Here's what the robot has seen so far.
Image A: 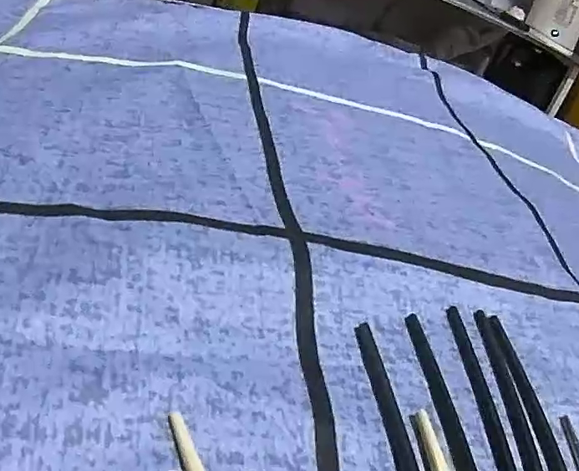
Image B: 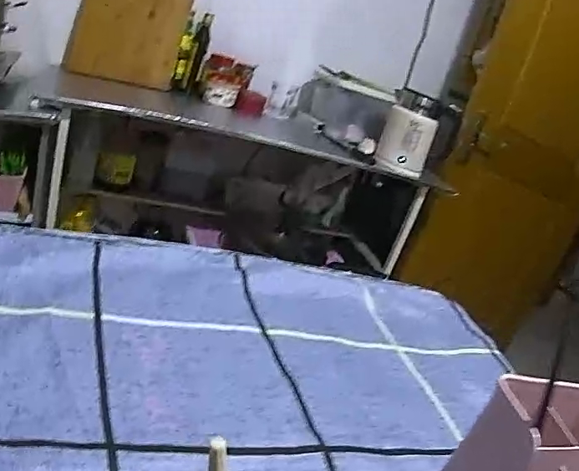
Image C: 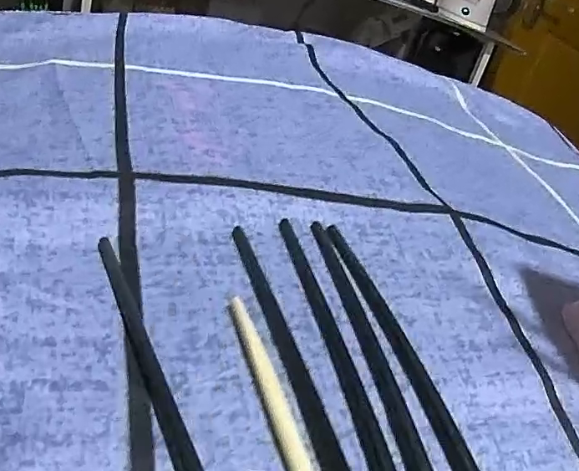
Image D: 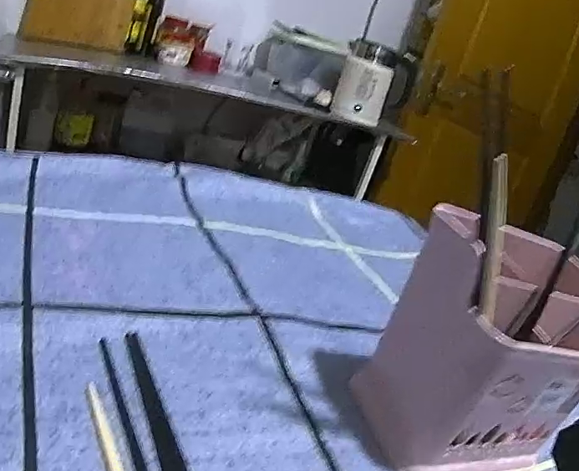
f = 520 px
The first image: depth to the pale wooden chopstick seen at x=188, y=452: 12 centimeters.
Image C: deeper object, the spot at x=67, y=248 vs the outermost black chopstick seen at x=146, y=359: The spot at x=67, y=248.
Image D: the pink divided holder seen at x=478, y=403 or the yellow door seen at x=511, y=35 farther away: The yellow door.
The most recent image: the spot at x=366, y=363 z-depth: 37 centimeters.
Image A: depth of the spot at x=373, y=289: 19 centimeters.
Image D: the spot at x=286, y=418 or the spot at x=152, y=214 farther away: The spot at x=152, y=214.
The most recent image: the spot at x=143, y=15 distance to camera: 144 centimeters.
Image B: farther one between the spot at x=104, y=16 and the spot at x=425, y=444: The spot at x=104, y=16.
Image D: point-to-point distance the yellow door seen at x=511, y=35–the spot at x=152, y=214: 160 centimeters.
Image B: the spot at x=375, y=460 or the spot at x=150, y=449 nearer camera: The spot at x=150, y=449.
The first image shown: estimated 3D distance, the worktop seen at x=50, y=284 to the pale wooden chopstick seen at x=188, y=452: 7 centimeters.
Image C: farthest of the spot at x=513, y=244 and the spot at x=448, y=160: The spot at x=448, y=160.
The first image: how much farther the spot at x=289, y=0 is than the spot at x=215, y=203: 113 centimeters.
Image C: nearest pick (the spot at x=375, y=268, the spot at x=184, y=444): The spot at x=184, y=444.
